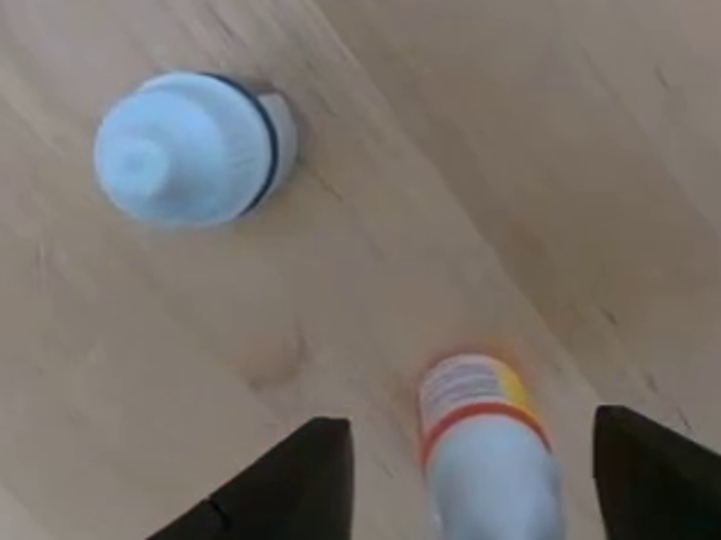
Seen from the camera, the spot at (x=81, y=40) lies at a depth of 11.9 centimeters.
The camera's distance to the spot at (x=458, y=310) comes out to 12.8 centimeters.
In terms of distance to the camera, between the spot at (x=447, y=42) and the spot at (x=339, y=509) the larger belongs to the spot at (x=447, y=42).
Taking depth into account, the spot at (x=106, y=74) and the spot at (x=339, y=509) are 7.7 centimeters apart.
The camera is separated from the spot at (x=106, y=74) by 12.0 centimeters.
